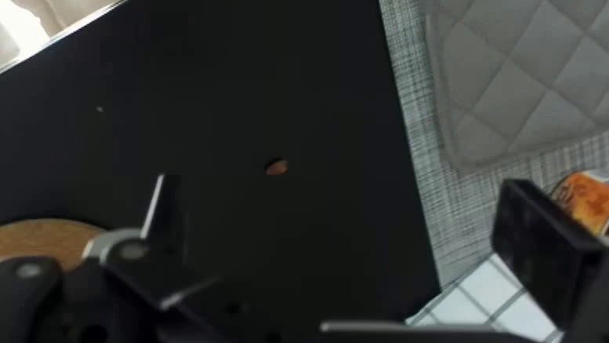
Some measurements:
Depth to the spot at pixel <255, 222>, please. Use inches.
17.9 in

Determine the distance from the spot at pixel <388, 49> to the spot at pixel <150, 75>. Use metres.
0.182 m

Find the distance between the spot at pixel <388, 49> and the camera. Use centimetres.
44.5 cm

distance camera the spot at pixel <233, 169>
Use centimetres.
43.4 cm

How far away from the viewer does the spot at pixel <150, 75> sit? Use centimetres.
38.9 cm

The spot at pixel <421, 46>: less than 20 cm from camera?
No

